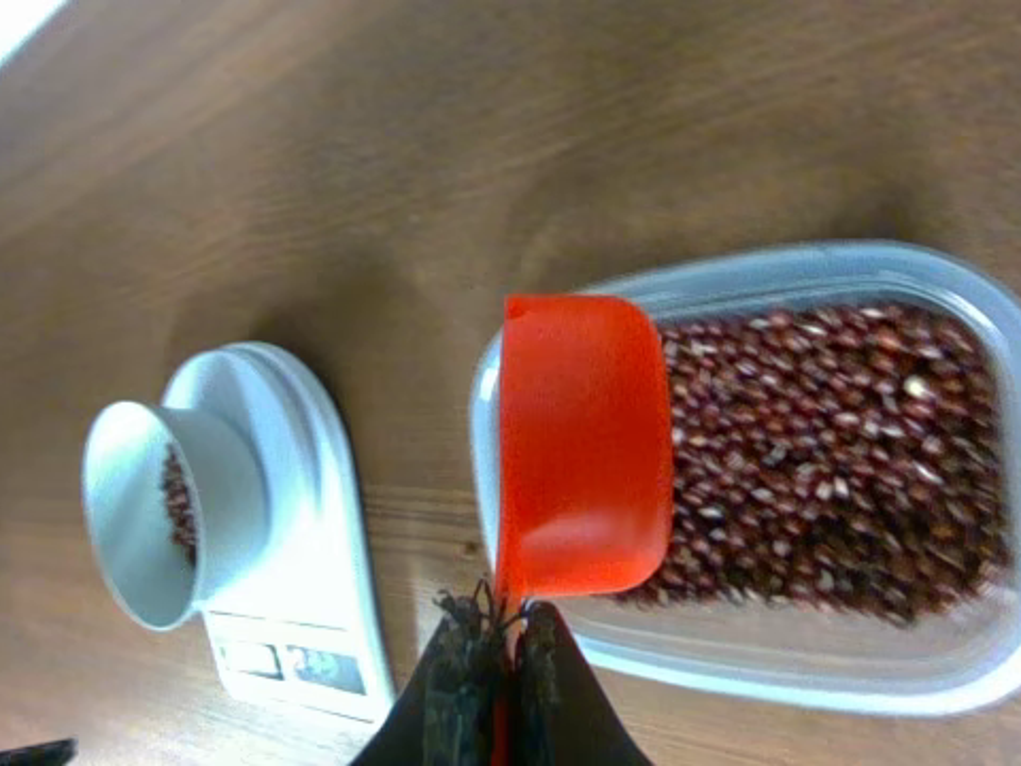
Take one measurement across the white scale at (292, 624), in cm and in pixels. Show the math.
Actual span ≈ 21.5 cm
Edges: (240, 343), (310, 707)
Span in the image = sqrt((310 - 240)^2 + (707 - 343)^2) = 371 px
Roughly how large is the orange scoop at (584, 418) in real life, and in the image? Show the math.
Actual span ≈ 4.7 cm
Edges: (584, 296), (584, 592)
Span in the image = 592 - 296 = 296 px
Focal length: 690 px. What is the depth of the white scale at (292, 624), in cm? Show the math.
Depth = focal length * actual span / span in the image = 690 * 21.5 / 371 = 40.0 cm
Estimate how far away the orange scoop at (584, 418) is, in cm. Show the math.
Depth = focal length * actual span / span in the image = 690 * 4.7 / 296 = 11.0 cm
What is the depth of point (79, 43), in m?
0.534
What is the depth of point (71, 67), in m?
0.544
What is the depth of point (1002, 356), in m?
0.152
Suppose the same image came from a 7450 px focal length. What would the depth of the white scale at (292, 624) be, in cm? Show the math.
Depth = focal length * actual span / span in the image = 7450 * 21.5 / 371 = 431.7 cm
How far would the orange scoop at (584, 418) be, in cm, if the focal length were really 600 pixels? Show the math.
Depth = focal length * actual span / span in the image = 600 * 4.7 / 296 = 9.5 cm
